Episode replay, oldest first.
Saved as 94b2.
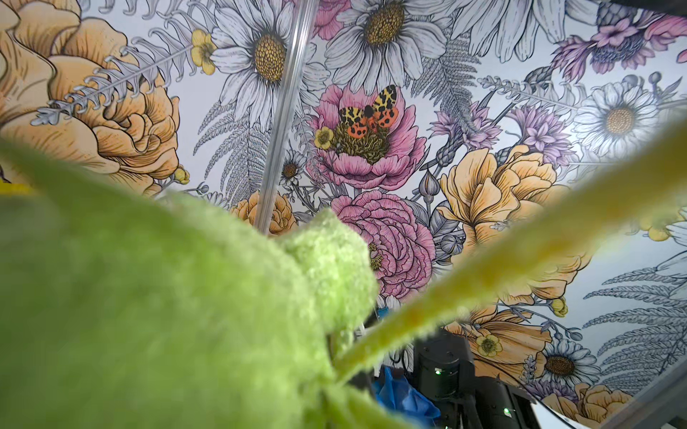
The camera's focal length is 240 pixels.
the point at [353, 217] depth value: 28 inches
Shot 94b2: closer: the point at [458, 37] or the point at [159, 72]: the point at [159, 72]
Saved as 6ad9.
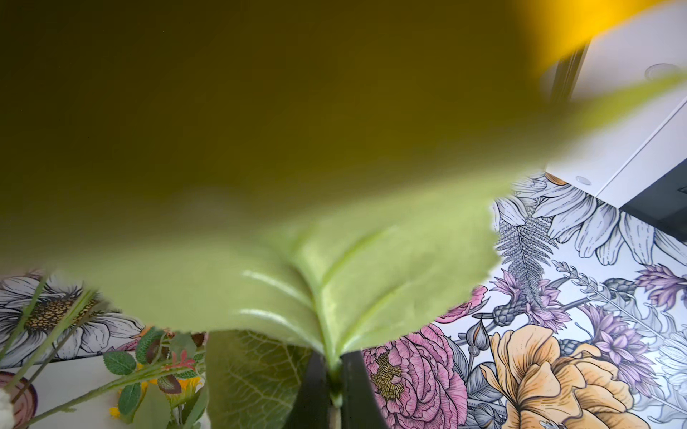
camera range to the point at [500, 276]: 23 inches
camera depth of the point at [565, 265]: 21 inches
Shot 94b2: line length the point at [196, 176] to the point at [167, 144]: 4 inches
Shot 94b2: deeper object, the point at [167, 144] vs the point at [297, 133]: the point at [297, 133]
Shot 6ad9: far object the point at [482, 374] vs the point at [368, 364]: the point at [368, 364]
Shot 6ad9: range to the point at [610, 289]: 19 inches
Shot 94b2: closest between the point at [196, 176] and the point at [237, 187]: the point at [196, 176]
